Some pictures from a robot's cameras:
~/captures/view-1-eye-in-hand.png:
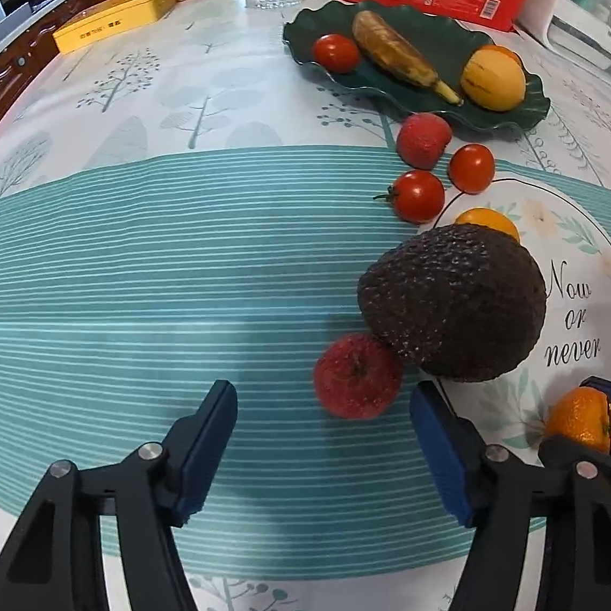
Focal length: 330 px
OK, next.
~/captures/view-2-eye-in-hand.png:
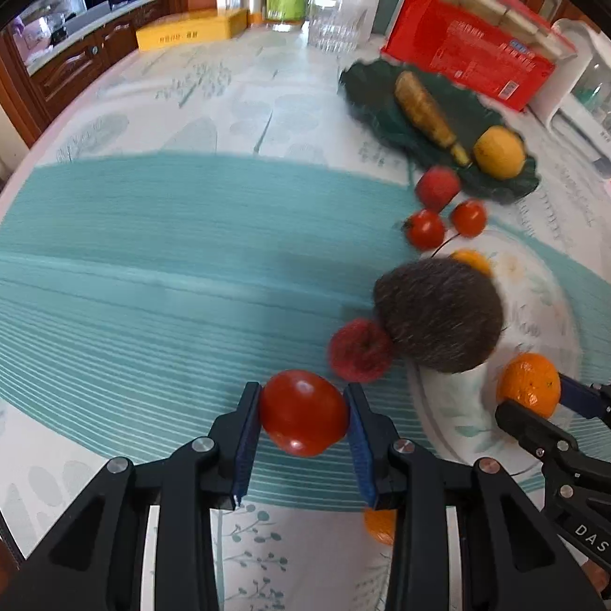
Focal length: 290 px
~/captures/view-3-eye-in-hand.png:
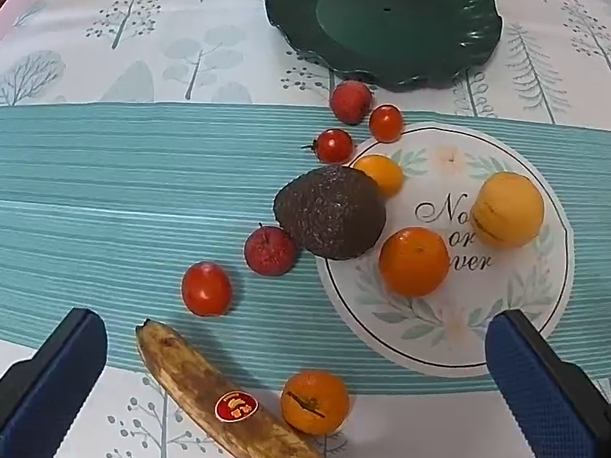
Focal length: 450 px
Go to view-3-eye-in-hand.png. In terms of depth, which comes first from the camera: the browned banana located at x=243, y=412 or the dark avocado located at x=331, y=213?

the browned banana

